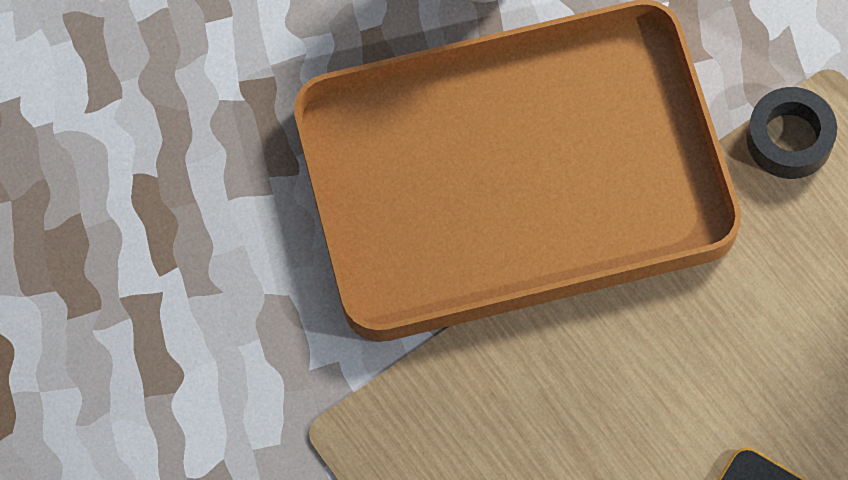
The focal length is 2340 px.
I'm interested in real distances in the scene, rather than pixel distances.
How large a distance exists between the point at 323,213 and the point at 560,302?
0.15 meters

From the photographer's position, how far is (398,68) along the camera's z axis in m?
1.41

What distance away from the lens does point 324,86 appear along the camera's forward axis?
1.40 m

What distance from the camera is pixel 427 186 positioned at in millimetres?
1388

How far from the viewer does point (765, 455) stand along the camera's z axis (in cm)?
132.1

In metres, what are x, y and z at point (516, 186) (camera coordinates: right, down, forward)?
(0.055, -0.032, 1.387)

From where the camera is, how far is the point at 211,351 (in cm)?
135.9

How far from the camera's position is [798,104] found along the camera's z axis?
4.551 feet

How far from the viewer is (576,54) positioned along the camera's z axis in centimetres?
141.7

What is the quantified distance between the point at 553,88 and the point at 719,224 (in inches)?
5.13

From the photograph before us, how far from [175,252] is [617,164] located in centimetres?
26.7

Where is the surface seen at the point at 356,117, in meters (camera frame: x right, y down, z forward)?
(-0.040, -0.073, 1.405)

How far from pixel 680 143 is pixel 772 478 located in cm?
21.2

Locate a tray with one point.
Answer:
(515, 169)

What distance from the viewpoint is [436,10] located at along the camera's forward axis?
4.708ft
